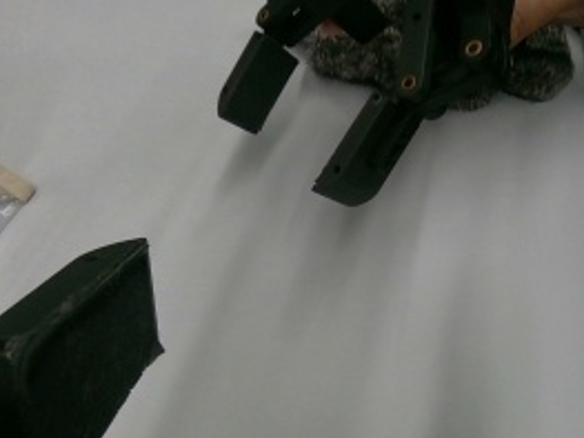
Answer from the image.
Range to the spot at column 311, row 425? Approx. 184 mm.
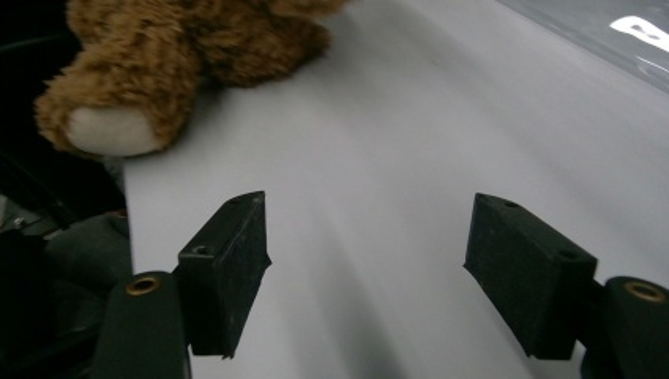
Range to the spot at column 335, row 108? Approx. 223 mm.
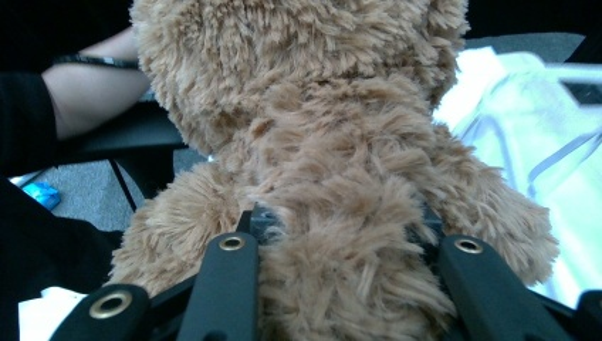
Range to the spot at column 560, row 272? Approx. 337 mm.
